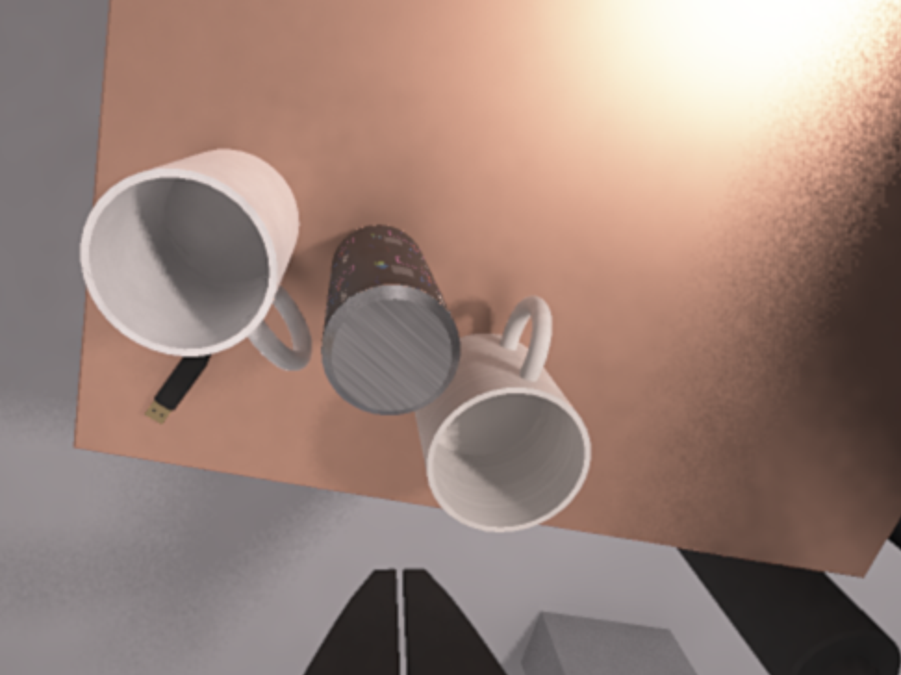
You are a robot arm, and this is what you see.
hand lateral shift for pixel (x=303, y=212) ... left 46 millimeters
nearer jaws the can vs the USB stick ... the can
offset from gripper axis to the mug at (x=197, y=256) ... left 104 millimeters; up 19 millimeters
Vertical direction from the gripper axis to pixel (x=303, y=212) in wrist view ... up
tool-frame planar TCP move to pixel (x=364, y=305) ... left 9 millimeters; up 25 millimeters
fingertips to the mug at (x=505, y=436) along approach axis ... 252 millimeters
TCP lateral offset to the mug at (x=505, y=436) ... right 74 millimeters
